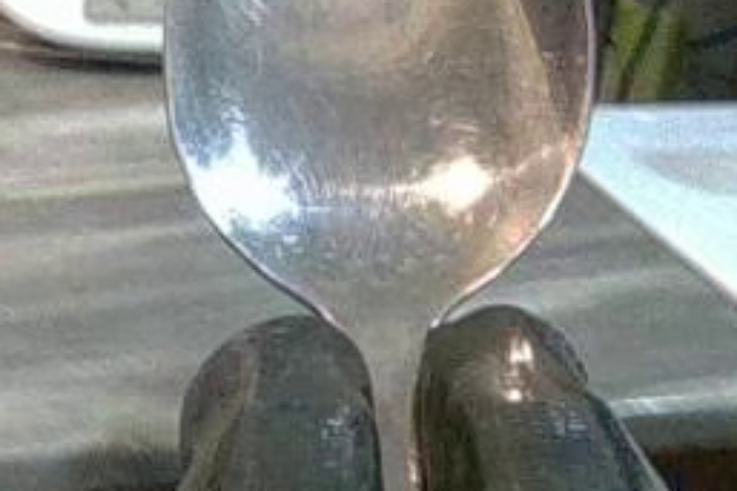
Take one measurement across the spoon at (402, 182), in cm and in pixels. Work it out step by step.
Physical span: about 3.9 cm
Edge pixels: (187, 182), (569, 182)
Span in the image = 569 - 187 = 382 px
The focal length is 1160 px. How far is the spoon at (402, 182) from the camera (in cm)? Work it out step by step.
Distance = focal length * physical span / span in the image = 1160 * 3.9 / 382 = 11.8 cm
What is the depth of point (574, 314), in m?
0.444
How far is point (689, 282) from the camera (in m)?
0.482
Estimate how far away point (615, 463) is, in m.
0.073
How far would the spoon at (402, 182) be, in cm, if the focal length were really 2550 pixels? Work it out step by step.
Distance = focal length * physical span / span in the image = 2550 * 3.9 / 382 = 26.0 cm
